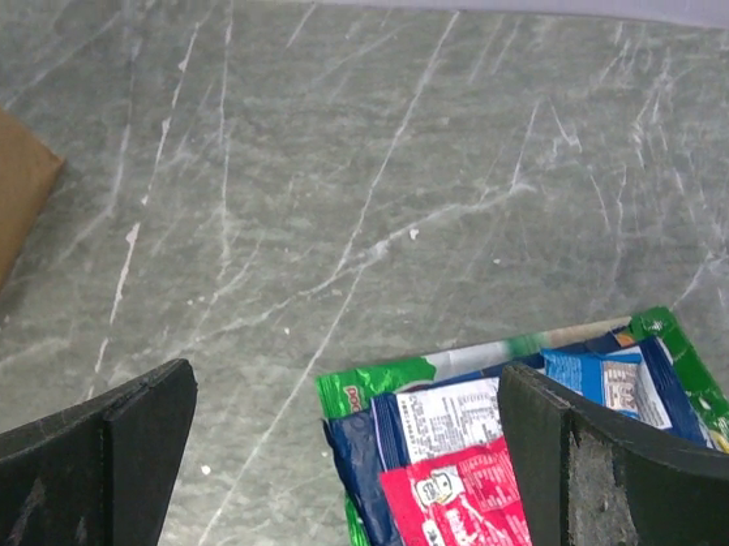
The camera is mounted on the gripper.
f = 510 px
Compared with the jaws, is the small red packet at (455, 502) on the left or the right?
right
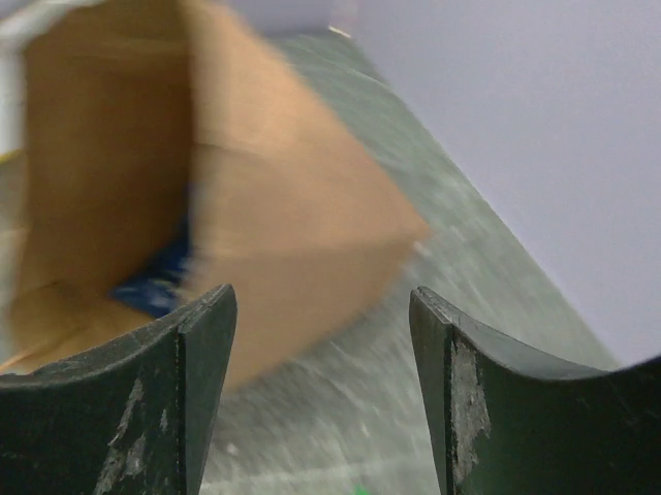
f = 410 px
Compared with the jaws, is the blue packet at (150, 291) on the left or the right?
left
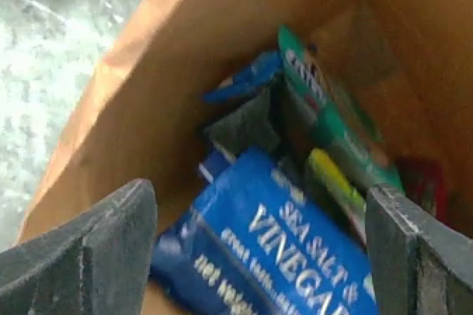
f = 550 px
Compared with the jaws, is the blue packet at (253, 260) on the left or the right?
left
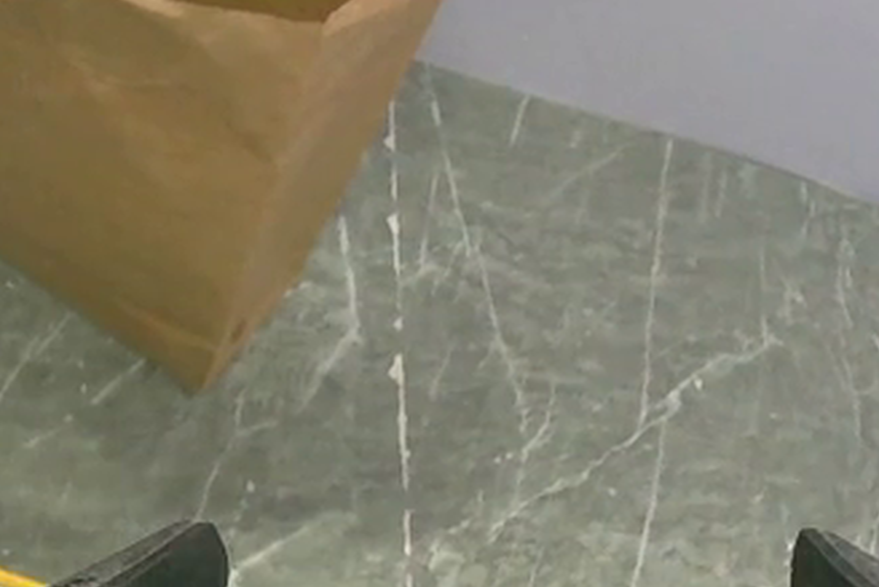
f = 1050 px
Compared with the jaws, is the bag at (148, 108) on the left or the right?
left
